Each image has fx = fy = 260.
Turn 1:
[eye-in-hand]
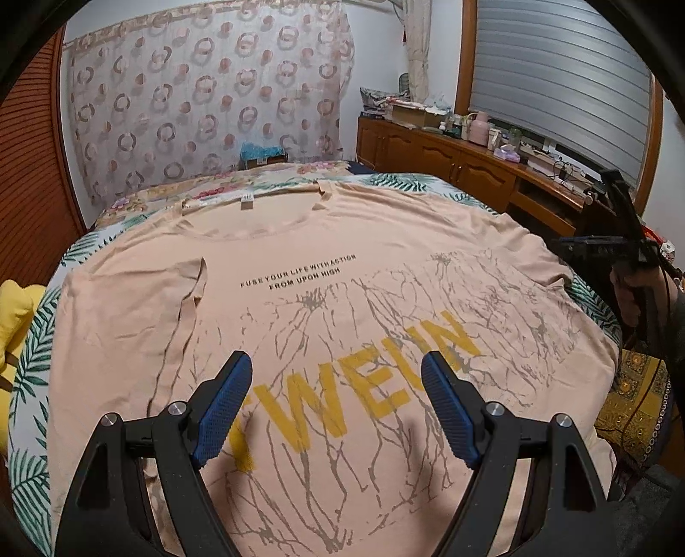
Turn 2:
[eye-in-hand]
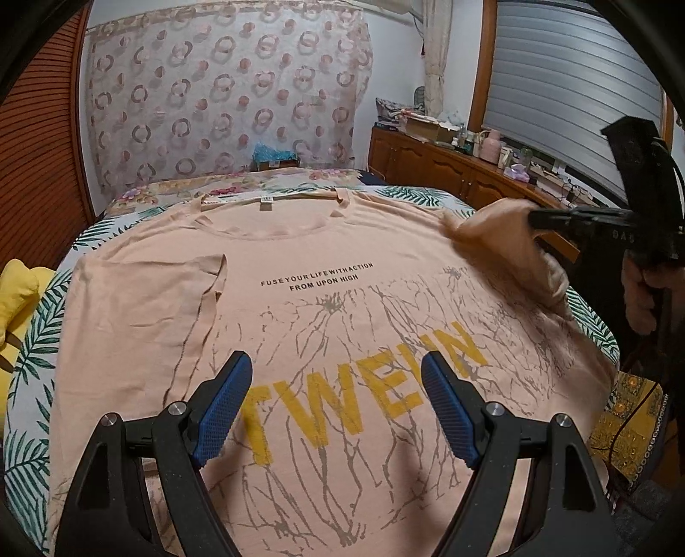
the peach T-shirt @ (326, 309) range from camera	19.5 cm
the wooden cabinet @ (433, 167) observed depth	154.6 cm
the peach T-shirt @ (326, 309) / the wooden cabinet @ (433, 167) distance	171.0 cm
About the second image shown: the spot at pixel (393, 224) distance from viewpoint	32.0 cm
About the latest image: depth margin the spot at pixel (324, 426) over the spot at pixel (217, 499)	4.2 cm
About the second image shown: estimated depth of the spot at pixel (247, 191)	107.4 cm
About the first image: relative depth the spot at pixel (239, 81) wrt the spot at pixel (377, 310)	112.8 cm
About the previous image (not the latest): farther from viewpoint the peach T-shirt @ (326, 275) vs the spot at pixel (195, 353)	The peach T-shirt @ (326, 275)
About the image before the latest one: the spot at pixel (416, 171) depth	160.4 cm
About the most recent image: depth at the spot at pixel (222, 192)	104.1 cm
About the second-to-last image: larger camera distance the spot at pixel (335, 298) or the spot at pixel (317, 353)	The spot at pixel (335, 298)
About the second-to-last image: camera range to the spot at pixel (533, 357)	16.4 cm
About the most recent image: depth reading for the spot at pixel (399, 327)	19.2 cm
